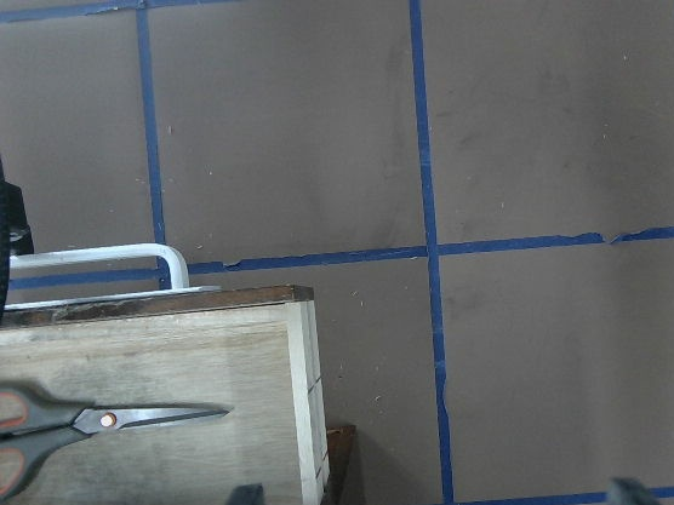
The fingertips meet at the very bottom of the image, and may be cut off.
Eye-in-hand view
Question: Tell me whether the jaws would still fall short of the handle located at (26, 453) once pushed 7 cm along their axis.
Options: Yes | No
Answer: Yes

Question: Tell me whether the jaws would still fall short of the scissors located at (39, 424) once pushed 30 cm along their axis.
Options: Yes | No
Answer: No

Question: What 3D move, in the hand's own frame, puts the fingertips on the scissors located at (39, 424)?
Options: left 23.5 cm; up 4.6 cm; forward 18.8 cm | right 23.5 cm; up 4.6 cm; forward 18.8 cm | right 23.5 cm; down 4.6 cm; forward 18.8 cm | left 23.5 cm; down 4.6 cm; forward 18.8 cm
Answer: left 23.5 cm; down 4.6 cm; forward 18.8 cm

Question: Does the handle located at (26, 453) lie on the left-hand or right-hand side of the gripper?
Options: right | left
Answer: left

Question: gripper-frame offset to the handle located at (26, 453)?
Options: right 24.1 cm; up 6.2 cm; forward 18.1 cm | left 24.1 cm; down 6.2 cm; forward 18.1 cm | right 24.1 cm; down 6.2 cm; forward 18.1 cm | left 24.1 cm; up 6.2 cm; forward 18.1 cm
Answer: left 24.1 cm; down 6.2 cm; forward 18.1 cm

